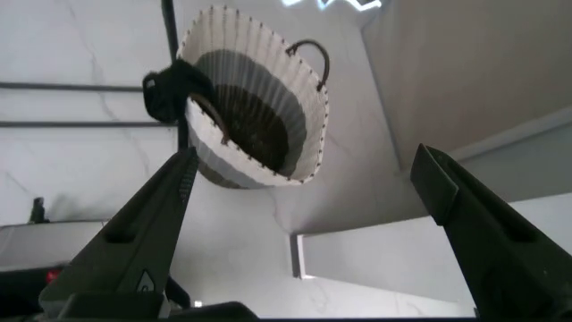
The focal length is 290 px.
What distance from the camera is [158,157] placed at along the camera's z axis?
1039mm

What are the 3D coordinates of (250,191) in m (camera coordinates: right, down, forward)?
(-0.125, 0.112, 1.094)

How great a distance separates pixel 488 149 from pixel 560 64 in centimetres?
29.3

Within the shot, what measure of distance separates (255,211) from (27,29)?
1058mm

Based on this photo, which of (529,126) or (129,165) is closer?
(529,126)

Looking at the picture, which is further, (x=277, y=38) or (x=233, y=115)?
(x=233, y=115)

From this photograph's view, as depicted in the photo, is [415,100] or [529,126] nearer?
[529,126]

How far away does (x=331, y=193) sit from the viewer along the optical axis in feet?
3.904

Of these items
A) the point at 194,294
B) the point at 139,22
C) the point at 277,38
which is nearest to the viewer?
the point at 277,38

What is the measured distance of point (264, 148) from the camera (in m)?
1.108

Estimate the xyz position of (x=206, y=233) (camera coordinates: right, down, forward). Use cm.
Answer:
(-26.8, 25.0, 100.8)

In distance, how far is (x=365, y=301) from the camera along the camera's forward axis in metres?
1.110

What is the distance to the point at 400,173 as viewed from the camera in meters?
1.314

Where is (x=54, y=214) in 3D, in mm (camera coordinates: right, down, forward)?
(-718, 163, 896)

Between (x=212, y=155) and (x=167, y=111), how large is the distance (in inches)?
6.89

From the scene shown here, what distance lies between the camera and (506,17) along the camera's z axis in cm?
90.4

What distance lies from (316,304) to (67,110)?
1122mm

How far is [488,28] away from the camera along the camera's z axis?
0.955m

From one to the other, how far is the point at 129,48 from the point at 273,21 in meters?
0.638

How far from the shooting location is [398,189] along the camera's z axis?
129.2 centimetres

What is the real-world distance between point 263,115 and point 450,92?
71.3 centimetres

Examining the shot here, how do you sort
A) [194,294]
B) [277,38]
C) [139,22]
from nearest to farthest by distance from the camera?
1. [277,38]
2. [194,294]
3. [139,22]

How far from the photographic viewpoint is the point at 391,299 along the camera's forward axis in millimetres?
1140
